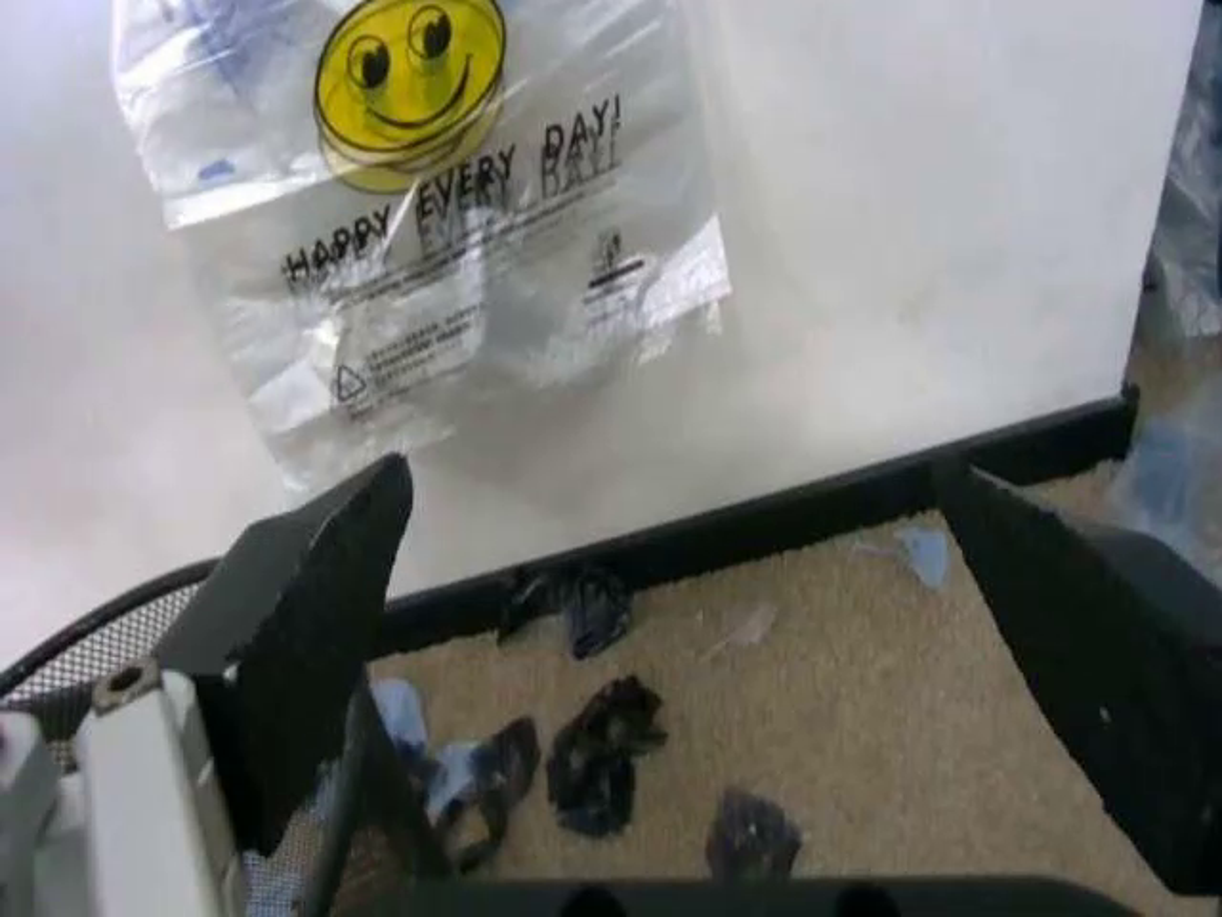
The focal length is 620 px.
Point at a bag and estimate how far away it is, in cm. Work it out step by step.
Pixel: (440, 205)
Edge pixels: (192, 254), (689, 57)
Size in pixels = sqrt((689 - 192)^2 + (254 - 57)^2) = 535 px
Actual size ≈ 31.5 cm
Distance = focal length * actual size / size in pixels = 620 * 31.5 / 535 = 36.5 cm
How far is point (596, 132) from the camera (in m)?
0.377
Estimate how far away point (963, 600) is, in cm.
49.0
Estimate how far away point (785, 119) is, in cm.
40.9
